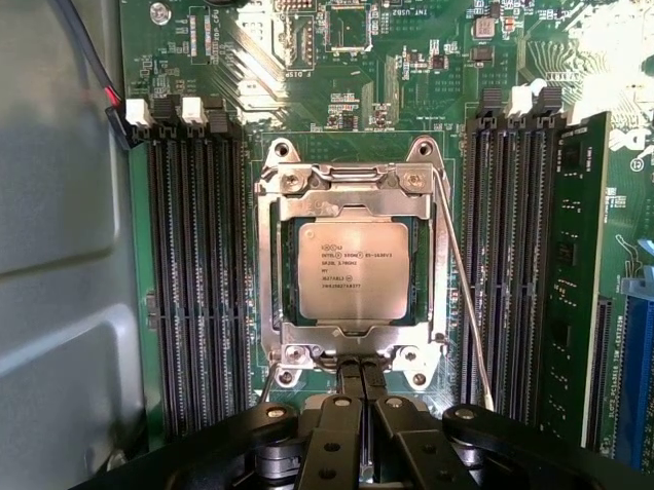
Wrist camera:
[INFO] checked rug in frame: no
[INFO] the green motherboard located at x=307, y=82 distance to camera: 15.7cm
